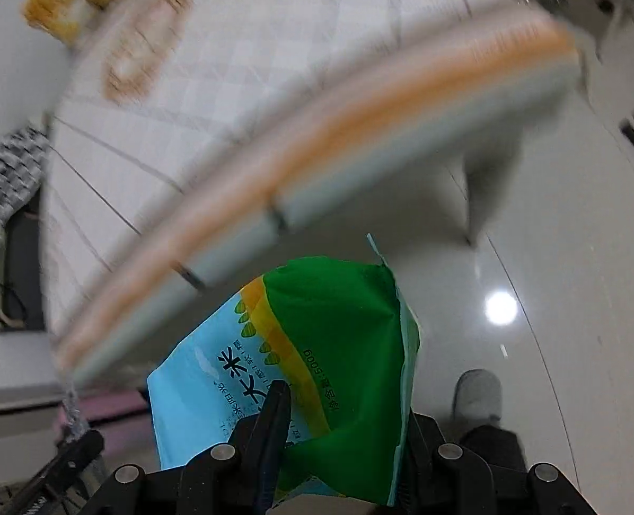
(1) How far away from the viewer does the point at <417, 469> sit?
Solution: 65 mm
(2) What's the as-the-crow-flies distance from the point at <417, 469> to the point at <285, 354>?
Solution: 60 mm
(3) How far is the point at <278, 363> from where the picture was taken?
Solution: 110 mm
